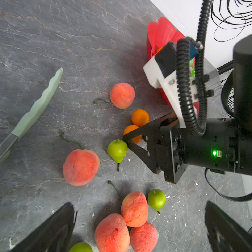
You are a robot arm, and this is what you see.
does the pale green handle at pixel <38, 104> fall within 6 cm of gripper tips No
